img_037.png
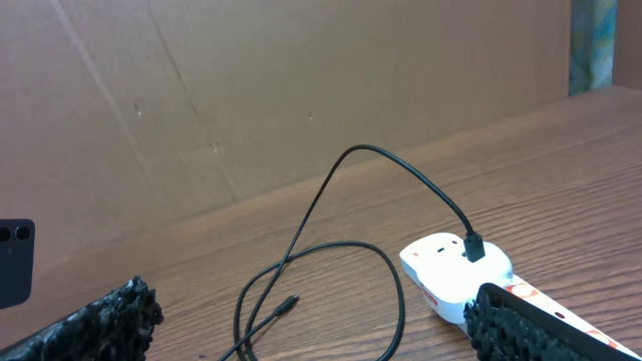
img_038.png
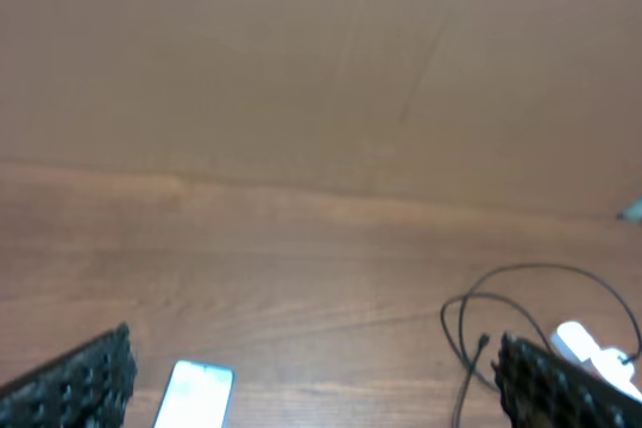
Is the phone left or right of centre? Left.
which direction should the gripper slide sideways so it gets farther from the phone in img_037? Right.
